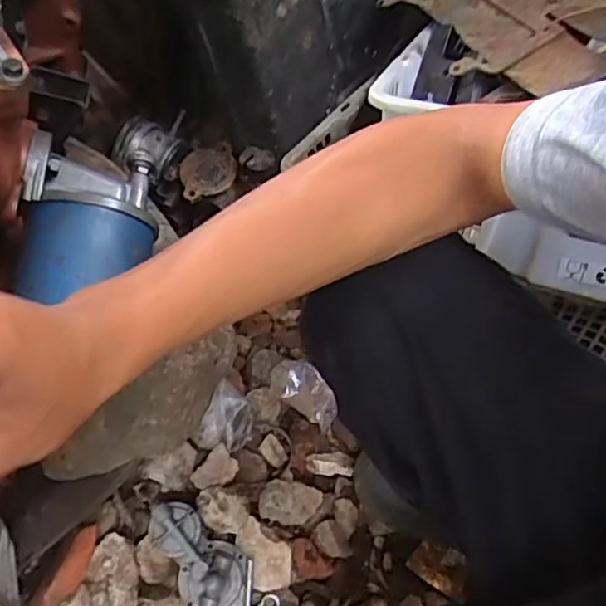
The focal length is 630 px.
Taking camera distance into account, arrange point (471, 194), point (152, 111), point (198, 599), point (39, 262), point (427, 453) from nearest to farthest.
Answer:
point (471, 194), point (427, 453), point (39, 262), point (198, 599), point (152, 111)

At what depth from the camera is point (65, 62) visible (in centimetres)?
67.8

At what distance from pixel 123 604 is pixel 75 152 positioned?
54.6cm

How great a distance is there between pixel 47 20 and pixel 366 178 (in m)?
0.49

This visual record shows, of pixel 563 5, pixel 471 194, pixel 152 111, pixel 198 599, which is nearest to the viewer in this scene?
pixel 471 194

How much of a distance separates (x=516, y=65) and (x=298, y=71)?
0.810ft

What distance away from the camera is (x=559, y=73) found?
54.7 cm

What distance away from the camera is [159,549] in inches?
25.59

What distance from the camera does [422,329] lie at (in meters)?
0.36

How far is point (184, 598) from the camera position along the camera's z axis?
2.136 ft

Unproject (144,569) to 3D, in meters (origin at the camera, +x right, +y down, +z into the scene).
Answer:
(-0.167, 0.280, 0.649)

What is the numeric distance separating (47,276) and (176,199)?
350mm

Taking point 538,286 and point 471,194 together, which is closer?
point 471,194

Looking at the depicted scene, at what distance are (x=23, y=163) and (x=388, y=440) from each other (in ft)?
1.22

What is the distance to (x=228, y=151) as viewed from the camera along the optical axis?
0.82 meters

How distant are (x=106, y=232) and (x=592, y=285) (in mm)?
426

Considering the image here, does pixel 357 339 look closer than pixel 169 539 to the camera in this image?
Yes

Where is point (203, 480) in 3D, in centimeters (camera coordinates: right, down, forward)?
(-11.1, 19.8, 69.4)

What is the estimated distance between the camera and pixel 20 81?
0.43 meters

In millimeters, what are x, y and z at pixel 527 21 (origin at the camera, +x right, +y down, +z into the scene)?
(205, -257, 582)

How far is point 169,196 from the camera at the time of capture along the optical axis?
0.82m

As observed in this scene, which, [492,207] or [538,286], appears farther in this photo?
[538,286]

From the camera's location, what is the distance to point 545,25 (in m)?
0.57
